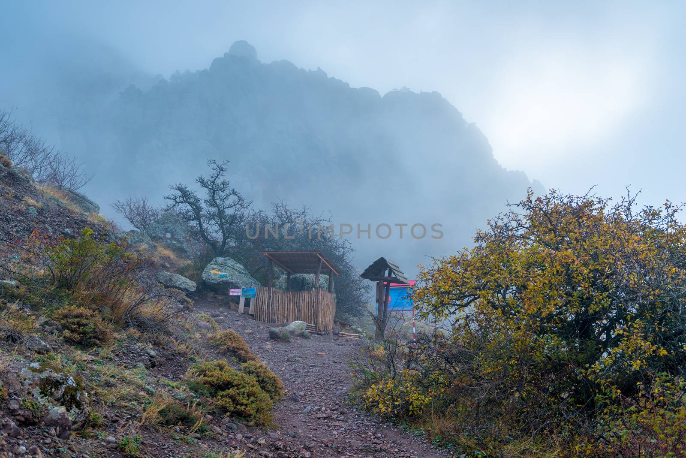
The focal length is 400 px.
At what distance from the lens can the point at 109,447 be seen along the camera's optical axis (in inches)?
115

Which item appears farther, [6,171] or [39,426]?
[6,171]

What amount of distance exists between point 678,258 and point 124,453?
6008mm

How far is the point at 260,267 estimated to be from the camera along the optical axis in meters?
19.5

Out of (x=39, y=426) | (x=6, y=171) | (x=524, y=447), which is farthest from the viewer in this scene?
(x=6, y=171)

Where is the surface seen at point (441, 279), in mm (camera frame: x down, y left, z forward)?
(714, -1396, 5680)

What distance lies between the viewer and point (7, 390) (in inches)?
107

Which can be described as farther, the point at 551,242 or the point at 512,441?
the point at 551,242

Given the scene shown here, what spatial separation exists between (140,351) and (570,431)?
17.1ft

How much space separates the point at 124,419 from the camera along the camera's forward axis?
3406 millimetres

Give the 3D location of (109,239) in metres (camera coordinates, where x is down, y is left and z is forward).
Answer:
(0.30, 6.63, 11.37)

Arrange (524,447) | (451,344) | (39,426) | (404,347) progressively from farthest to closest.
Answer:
(404,347) → (451,344) → (524,447) → (39,426)

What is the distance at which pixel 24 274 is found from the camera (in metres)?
5.75

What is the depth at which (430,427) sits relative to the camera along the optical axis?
193 inches

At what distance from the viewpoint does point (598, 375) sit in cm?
414

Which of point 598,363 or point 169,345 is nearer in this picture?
point 598,363

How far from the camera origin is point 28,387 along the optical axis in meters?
2.89

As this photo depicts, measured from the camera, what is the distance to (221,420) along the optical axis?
4324mm

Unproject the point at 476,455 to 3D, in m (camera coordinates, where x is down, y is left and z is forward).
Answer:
(2.36, -1.39, 4.17)

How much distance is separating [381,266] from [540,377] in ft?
31.9

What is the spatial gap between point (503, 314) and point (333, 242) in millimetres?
19779

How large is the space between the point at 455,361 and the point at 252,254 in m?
16.3

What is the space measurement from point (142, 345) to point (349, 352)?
651 centimetres
